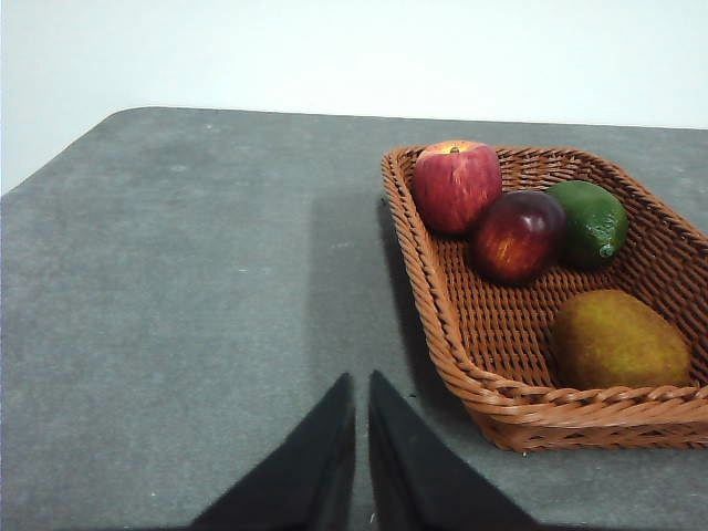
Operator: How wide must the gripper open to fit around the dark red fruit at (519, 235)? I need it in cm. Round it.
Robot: roughly 6 cm
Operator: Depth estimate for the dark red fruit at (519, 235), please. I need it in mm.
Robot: roughly 323 mm
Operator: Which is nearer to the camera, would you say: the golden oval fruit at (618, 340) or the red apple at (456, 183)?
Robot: the golden oval fruit
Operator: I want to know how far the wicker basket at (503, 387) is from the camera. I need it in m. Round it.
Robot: roughly 0.20 m
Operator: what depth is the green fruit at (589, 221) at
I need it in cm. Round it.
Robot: roughly 35 cm
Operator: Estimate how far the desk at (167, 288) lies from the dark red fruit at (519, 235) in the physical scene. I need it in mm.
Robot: roughly 237 mm
